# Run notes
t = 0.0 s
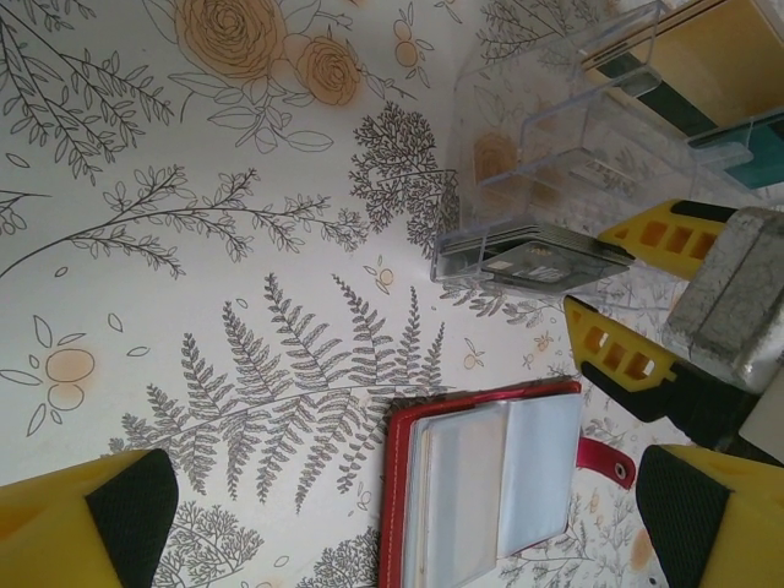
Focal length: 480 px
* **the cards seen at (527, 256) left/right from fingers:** 2.3 in to the right
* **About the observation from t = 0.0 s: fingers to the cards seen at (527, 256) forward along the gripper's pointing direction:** 5.3 in
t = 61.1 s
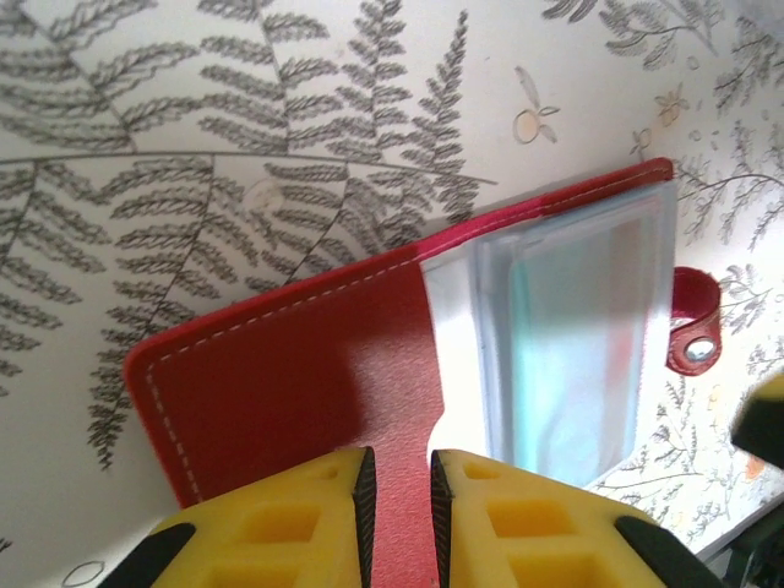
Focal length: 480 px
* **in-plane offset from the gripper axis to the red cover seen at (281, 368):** 0.9 in to the left, 0.8 in up
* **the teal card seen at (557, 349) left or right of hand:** right
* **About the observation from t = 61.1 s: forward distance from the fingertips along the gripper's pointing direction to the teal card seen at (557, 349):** 1.5 in
